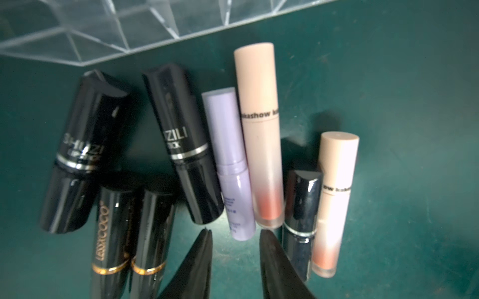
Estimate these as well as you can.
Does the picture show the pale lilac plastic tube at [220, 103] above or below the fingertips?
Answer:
above
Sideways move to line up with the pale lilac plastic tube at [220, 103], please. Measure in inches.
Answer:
0.3 inches to the left
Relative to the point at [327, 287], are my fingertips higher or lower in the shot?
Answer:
higher
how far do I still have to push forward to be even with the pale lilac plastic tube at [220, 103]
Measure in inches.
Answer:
0.7 inches
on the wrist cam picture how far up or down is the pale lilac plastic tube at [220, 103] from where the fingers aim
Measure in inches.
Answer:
2.7 inches up
